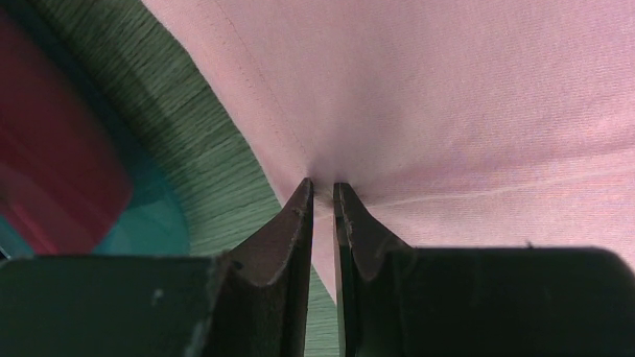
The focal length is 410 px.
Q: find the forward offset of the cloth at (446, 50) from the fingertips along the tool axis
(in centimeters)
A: Approximately 1.1 cm
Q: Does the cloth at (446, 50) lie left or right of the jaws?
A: Right
